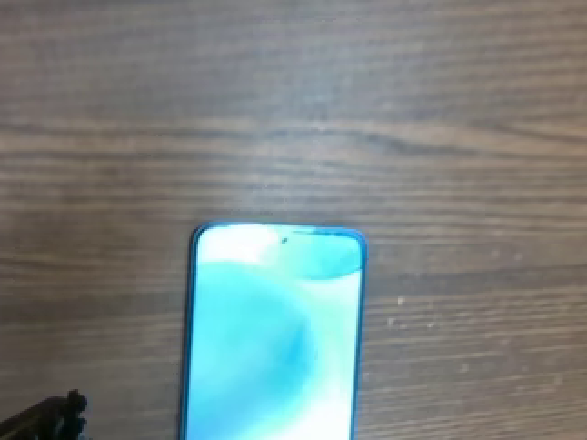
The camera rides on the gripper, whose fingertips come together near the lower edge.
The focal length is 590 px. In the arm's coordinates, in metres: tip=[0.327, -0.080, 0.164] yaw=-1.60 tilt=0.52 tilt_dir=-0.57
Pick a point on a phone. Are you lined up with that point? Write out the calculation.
Phone: pixel (278, 273)
Where the gripper would land: (259, 292)
Offset right in the image ≈ 0.009 m
Offset up in the image ≈ 0.008 m
Image right, in the arm's axes = (cos(yaw), sin(yaw)) = (cos(-1.60), sin(-1.60)) = (-0.029, -1.000)
Image up, in the arm's axes = (-sin(yaw), cos(yaw)) = (1.000, -0.029)
Move = offset right * image right + offset up * image up = 0.009 * (-0.029, -1.000) + 0.008 * (1.000, -0.029) = (0.008, -0.009) m
Goal = tip + move = (0.327, -0.080) + (0.008, -0.009) = (0.335, -0.089) m
Length of the move = sqrt(0.008^2 + (-0.009)^2) = 0.012 m
Lined up (within 0.02 m)? 0.012 < 0.02, so yes
